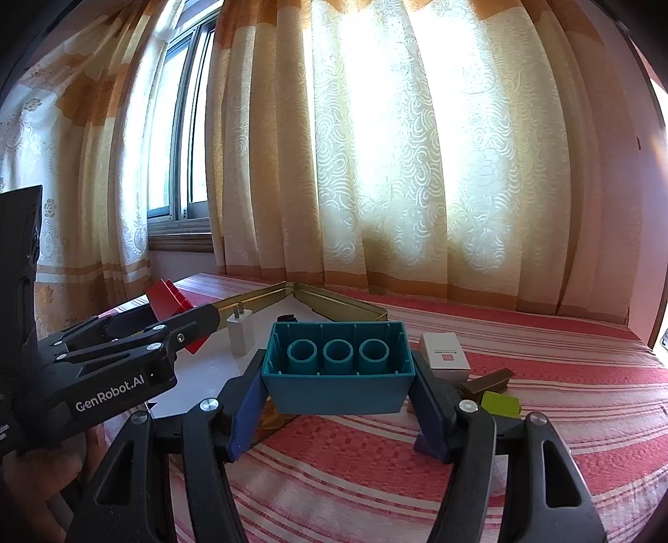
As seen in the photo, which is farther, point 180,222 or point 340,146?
point 180,222

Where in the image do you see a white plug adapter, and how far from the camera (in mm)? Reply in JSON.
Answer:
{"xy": [241, 334], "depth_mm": 288}

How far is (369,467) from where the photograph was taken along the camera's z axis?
0.16 meters

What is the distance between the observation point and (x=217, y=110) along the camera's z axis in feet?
1.63

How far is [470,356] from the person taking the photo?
0.984ft

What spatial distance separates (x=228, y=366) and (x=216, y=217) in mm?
473

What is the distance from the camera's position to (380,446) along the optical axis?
0.592 feet

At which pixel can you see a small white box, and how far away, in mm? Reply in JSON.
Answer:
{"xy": [445, 352], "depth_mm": 239}

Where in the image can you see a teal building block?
(338,372)

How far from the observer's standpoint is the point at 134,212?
0.70 meters

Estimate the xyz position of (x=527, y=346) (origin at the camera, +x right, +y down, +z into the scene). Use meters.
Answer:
(0.291, 0.089, 0.306)

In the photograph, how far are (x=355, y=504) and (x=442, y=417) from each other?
0.13 metres

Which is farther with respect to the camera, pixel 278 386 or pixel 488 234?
pixel 488 234

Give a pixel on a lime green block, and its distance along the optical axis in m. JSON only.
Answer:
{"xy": [500, 404], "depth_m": 0.174}

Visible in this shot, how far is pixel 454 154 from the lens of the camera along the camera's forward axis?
383mm

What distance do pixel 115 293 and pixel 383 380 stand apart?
1146 mm

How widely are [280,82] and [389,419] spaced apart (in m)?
0.61

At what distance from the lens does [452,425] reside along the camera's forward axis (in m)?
0.06

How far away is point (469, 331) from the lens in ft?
1.20

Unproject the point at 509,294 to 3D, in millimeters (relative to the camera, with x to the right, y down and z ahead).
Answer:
(338, 13, 420)

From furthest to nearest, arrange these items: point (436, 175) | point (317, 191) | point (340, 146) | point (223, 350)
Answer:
point (317, 191), point (340, 146), point (436, 175), point (223, 350)
